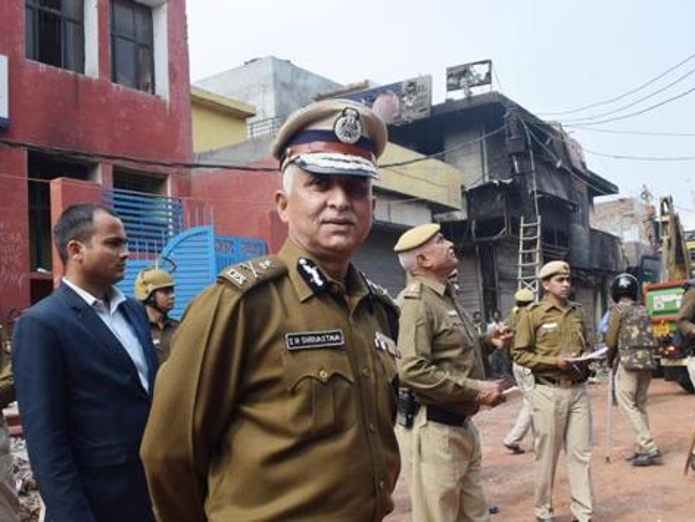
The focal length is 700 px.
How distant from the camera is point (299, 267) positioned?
76.9 inches

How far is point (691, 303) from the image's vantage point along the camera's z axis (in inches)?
291

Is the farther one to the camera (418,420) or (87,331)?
(418,420)

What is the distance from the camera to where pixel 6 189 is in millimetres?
10193

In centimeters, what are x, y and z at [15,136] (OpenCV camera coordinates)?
(-490, -183, 1041)

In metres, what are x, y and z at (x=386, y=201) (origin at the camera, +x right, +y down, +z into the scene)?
(0.87, -1.33, 15.66)

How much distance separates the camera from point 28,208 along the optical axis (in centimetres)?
1072

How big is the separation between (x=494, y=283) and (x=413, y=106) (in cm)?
546

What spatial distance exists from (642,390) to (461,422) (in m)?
4.53

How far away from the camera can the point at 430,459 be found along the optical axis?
4045mm

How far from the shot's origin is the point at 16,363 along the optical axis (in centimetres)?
264

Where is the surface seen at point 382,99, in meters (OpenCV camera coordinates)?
(0.97, -4.49, 19.64)

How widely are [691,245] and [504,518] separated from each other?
44.8ft

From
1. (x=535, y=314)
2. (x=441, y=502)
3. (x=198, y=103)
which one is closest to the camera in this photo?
(x=441, y=502)

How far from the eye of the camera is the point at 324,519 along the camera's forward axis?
5.75 ft

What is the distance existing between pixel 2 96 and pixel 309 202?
385 inches

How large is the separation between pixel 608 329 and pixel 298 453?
7.27 meters

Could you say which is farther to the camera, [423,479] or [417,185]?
[417,185]

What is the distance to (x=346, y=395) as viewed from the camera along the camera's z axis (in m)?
1.84

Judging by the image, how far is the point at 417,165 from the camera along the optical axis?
1670 centimetres

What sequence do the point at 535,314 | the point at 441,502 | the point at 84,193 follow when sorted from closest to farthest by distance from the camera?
1. the point at 441,502
2. the point at 535,314
3. the point at 84,193

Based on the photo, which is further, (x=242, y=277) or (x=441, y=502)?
(x=441, y=502)

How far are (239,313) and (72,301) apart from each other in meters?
1.31
